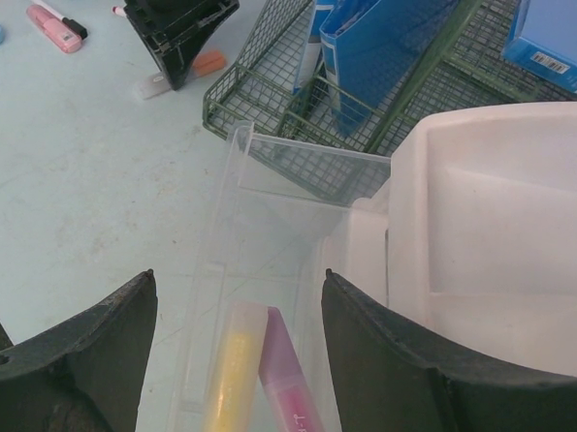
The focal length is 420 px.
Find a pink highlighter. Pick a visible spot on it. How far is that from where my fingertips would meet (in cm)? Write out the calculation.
Where the fingertips would meet: at (238, 280), depth ≈ 14.9 cm
Pink highlighter: at (296, 402), depth ≈ 21.9 cm
Forward = object depth - fingertip depth = 21.9 - 14.9 = 7.0 cm
Right of the fingertips ≈ 3.0 cm
Down from the fingertips ≈ 7.2 cm
Distance = √(forward² + right² + down²) = √(7.0² + 3.0² + 7.2²) = 10.5 cm
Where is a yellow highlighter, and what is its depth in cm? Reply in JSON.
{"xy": [231, 387], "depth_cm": 21.1}
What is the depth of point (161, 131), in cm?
46.9
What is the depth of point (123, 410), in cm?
10.5
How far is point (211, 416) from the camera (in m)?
0.208
